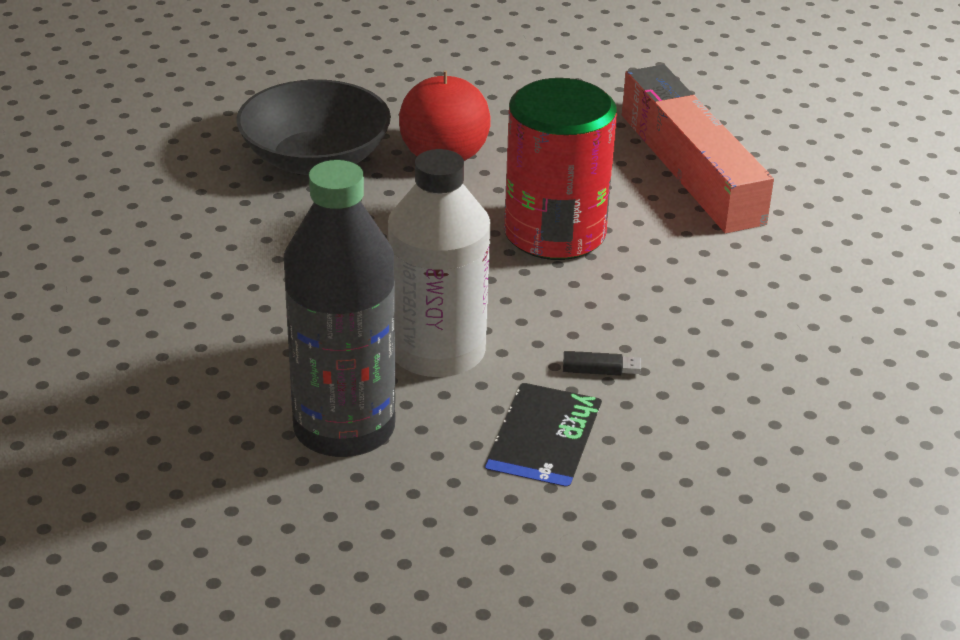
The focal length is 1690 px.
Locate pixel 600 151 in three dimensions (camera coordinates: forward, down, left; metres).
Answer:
(1.150, -0.115, -0.082)

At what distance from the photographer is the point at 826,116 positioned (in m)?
1.368

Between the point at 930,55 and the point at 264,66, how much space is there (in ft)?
1.873

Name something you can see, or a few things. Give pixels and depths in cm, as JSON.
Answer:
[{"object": "can", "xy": [559, 167], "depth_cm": 114.6}, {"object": "bowl", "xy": [313, 123], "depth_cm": 132.4}]

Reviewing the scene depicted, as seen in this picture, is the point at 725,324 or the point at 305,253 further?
the point at 725,324

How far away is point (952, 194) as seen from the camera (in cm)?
127.9

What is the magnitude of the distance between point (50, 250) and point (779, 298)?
0.512 meters

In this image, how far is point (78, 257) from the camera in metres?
1.186

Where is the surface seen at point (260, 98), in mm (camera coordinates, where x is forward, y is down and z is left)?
(1306, -171, 170)

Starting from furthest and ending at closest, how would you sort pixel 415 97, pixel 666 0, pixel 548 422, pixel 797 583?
pixel 666 0, pixel 415 97, pixel 548 422, pixel 797 583

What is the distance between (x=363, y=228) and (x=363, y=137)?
367 millimetres

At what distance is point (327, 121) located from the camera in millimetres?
1325

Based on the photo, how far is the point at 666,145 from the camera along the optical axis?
1.291 metres

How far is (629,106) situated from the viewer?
4.401 feet

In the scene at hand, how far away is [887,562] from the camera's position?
38.00 inches

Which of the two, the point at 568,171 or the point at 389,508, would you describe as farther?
the point at 568,171

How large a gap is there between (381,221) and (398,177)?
0.061 meters

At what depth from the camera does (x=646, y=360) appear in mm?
1108
